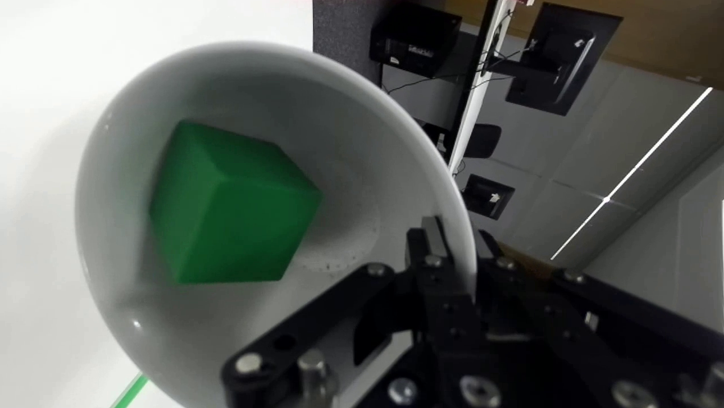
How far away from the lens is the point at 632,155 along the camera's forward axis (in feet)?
11.45

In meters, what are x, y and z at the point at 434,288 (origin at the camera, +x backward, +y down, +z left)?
(-0.112, 0.024, -0.021)

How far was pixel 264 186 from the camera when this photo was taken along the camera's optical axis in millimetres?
175

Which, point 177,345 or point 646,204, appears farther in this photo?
point 646,204

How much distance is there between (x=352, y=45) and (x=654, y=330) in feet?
7.79

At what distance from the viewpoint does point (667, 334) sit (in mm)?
98

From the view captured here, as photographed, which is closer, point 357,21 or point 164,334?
point 164,334

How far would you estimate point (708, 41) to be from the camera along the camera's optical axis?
2614 mm

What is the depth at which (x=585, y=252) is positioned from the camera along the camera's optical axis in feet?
15.09

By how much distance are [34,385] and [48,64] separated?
0.22 m

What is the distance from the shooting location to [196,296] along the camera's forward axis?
0.708ft

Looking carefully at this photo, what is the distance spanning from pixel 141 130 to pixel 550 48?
2.37 m

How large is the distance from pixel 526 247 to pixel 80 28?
17.146 ft

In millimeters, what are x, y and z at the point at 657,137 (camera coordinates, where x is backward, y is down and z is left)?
(-3299, -555, -2472)

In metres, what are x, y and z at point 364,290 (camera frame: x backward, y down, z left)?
(-0.114, 0.025, -0.001)

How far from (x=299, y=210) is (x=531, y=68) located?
237.1 centimetres

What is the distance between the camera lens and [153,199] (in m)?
0.20

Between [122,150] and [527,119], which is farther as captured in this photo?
[527,119]

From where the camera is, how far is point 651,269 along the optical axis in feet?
11.37

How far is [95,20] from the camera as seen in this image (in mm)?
214

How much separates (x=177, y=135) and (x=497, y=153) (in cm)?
413.2

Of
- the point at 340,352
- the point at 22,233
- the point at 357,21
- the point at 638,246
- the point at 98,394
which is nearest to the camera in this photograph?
the point at 340,352

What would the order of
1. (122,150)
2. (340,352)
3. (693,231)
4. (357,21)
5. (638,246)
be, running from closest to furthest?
(340,352)
(122,150)
(357,21)
(693,231)
(638,246)
